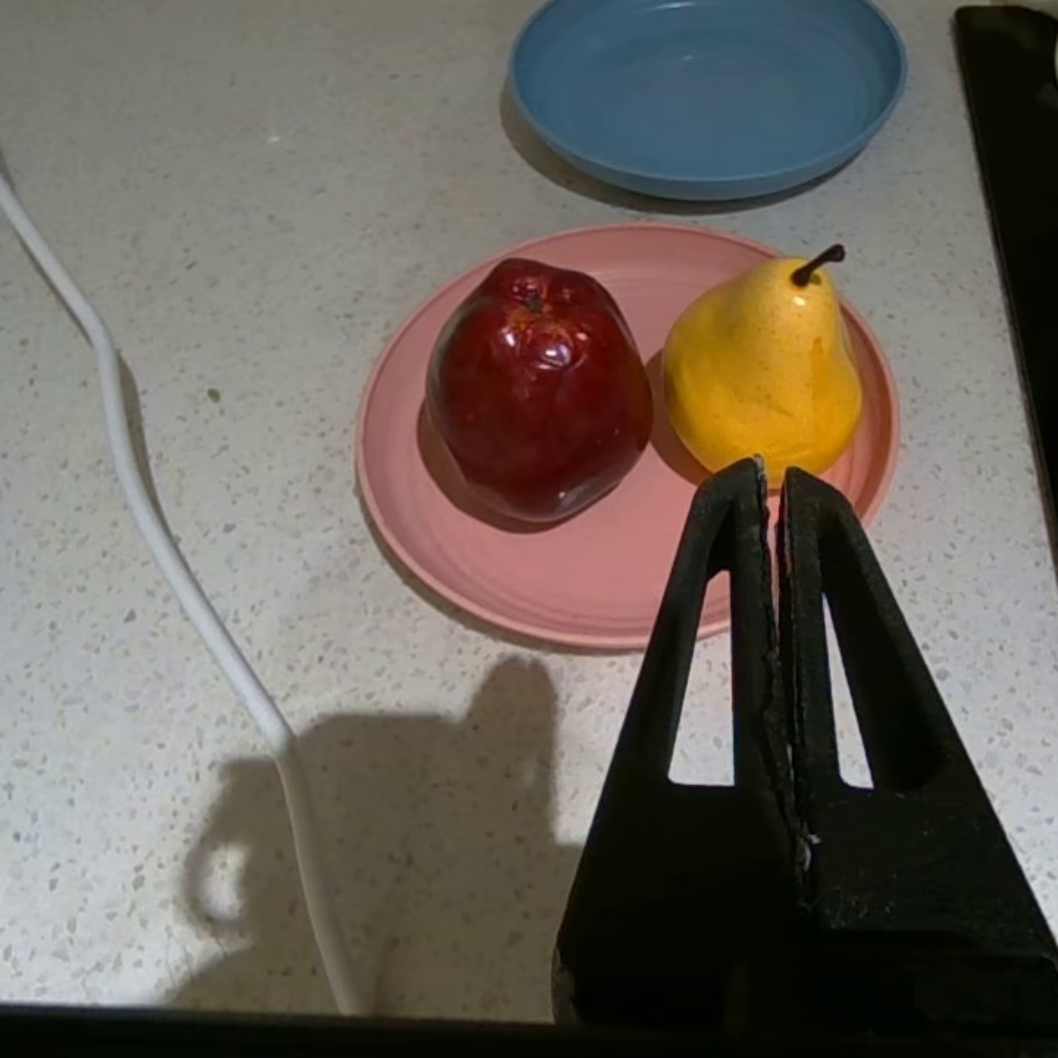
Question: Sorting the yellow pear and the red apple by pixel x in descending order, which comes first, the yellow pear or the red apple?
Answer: the yellow pear

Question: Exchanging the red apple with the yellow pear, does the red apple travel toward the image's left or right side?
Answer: right

